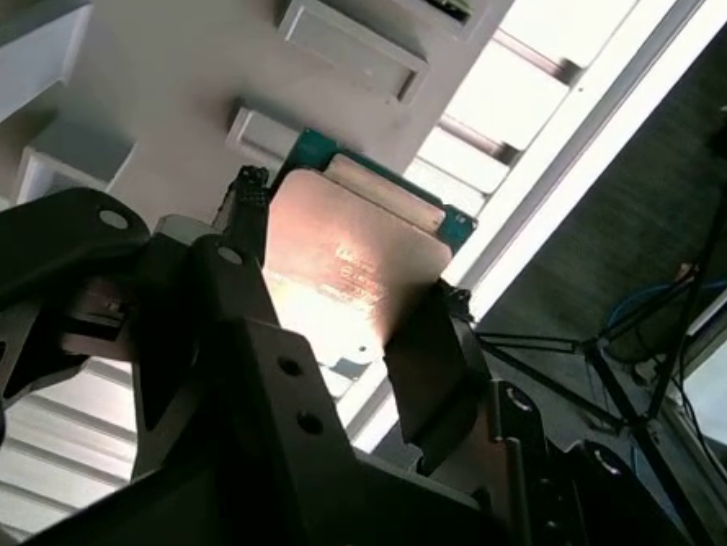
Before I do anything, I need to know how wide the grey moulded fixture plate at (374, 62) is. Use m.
0.02 m
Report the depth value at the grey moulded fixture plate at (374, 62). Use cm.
25 cm
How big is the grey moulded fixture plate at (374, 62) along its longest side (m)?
0.06 m
